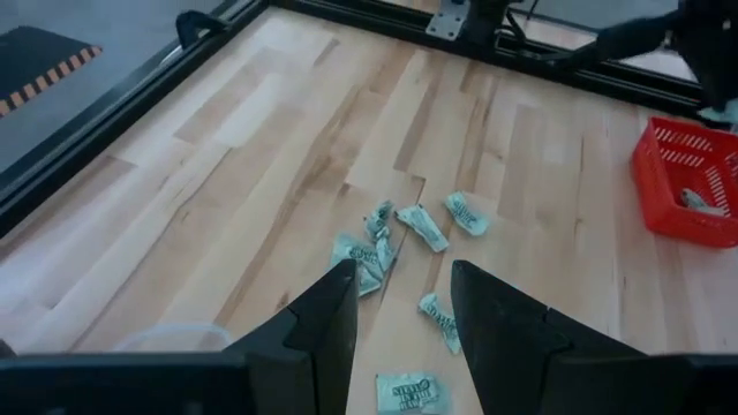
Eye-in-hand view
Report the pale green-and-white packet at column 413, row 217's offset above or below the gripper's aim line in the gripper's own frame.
89 mm down
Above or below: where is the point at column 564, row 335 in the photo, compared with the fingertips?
Below
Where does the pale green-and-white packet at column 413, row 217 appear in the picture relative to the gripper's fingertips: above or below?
Above
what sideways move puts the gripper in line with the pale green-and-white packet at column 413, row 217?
33 mm to the right
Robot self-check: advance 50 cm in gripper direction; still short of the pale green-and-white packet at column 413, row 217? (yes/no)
No
